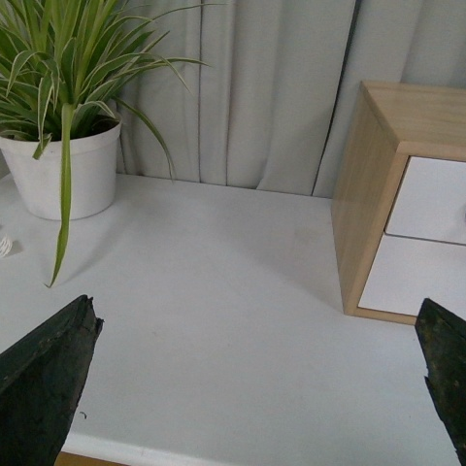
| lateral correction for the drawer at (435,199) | right |
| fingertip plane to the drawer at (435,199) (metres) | 0.243 |
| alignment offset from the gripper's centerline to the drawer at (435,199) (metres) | right 0.191, down 0.078 |
